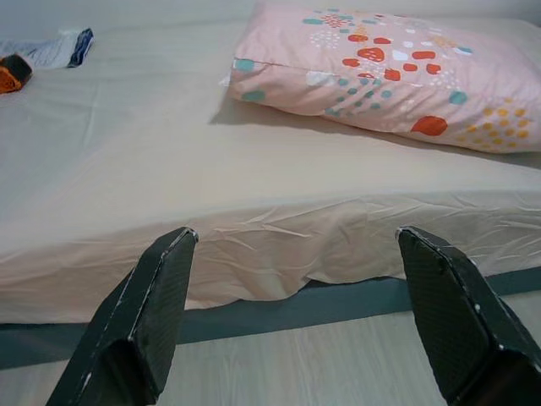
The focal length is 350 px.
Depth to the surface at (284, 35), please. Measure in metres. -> 0.613m.
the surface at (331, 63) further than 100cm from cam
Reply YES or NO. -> NO.
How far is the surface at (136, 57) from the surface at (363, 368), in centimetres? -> 99.6cm.
